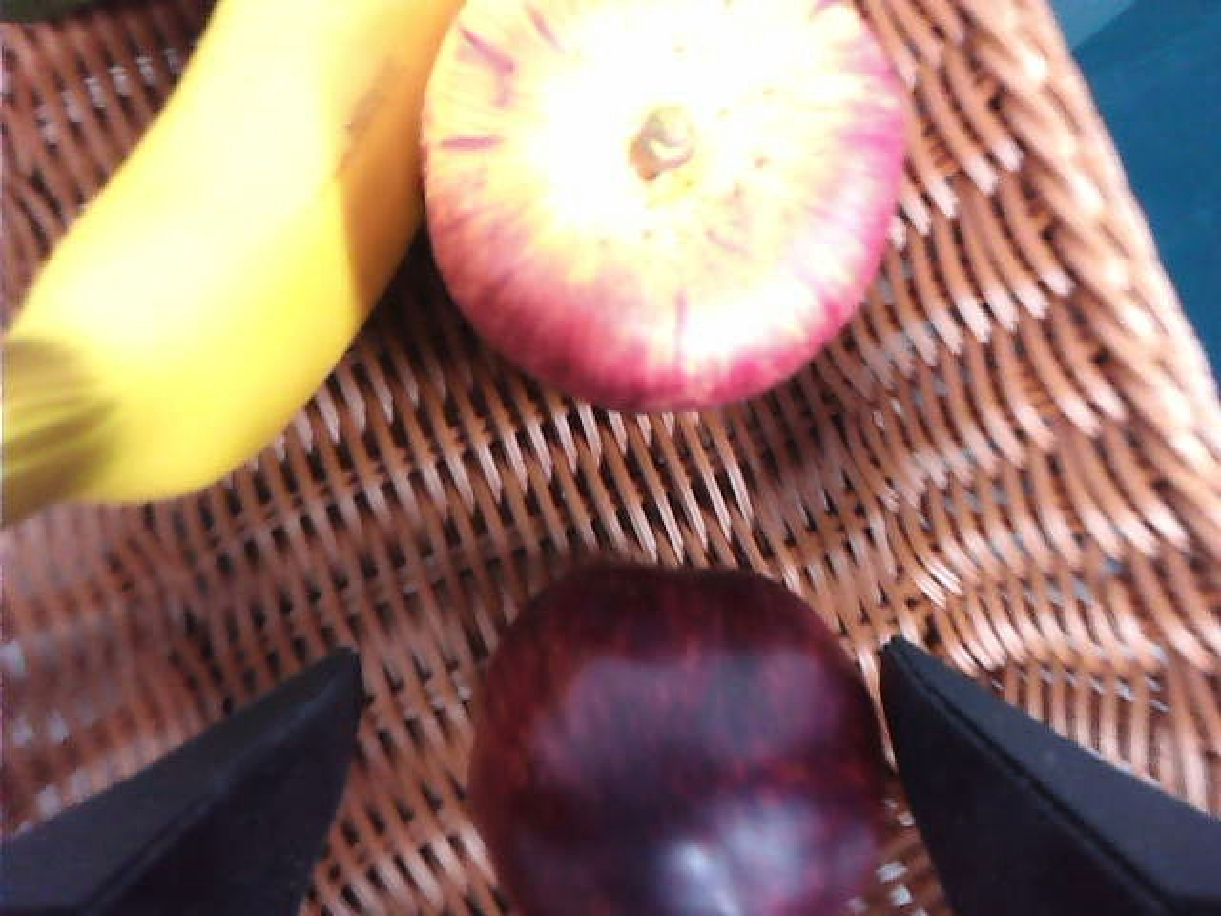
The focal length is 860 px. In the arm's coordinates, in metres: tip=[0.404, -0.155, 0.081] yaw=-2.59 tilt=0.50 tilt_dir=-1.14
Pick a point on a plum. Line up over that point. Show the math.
Plum: pixel (670, 743)
Spot straight below the gripper: (631, 667)
Gap right in the picture ≈ 0.003 m
Gap up in the picture ≈ -0.008 m
Picture right, in the arm's axes = (cos(yaw), sin(yaw)) = (cos(-2.59), sin(-2.59)) = (-0.852, -0.524)
Picture up, in the arm's axes = (-sin(yaw), cos(yaw)) = (0.524, -0.852)
Move = gap right × picture right + gap up × picture up = 0.003 × (-0.852, -0.524) + (-0.008) × (0.524, -0.852) = (-0.007, 0.005) m
New position = tip + move = (0.404, -0.155) + (-0.007, 0.005) = (0.397, -0.150) m
Distance to move = √((-0.007)² + 0.005²) = 0.009 m
Already lined up (within 0.02 m)? 0.009 < 0.02, so yes
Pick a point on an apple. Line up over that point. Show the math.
Apple: pixel (659, 191)
Spot straight below the gripper: (631, 667)
Gap right in the picture ≈ 0.002 m
Gap up in the picture ≈ 0.062 m
Picture right, in the arm's axes = (cos(yaw), sin(yaw)) = (cos(-2.59), sin(-2.59)) = (-0.852, -0.524)
Picture up, in the arm's axes = (-sin(yaw), cos(yaw)) = (0.524, -0.852)
Move = gap right × picture right + gap up × picture up = 0.002 × (-0.852, -0.524) + 0.062 × (0.524, -0.852) = (0.031, -0.054) m
New position = tip + move = (0.404, -0.155) + (0.031, -0.054) = (0.435, -0.209) m
Distance to move = √(0.031² + (-0.054)²) = 0.062 m
Already lined up (within 0.02 m)? 0.062 ≥ 0.02, so no
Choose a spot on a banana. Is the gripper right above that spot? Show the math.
Banana: pixel (208, 270)
Spot straight below the gripper: (631, 667)
Gap right in the picture ≈ -0.053 m
Gap up in the picture ≈ 0.051 m
Picture right, in the arm's axes = (cos(yaw), sin(yaw)) = (cos(-2.59), sin(-2.59)) = (-0.852, -0.524)
Picture up, in the arm's axes = (-sin(yaw), cos(yaw)) = (0.524, -0.852)
Move = gap right × picture right + gap up × picture up = -0.053 × (-0.852, -0.524) + 0.051 × (0.524, -0.852) = (0.072, -0.016) m
New position = tip + move = (0.404, -0.155) + (0.072, -0.016) = (0.476, -0.171) m
Distance to move = √(0.072² + (-0.016)²) = 0.074 m
Lined up (within 0.02 m)? 0.074 ≥ 0.02, so no
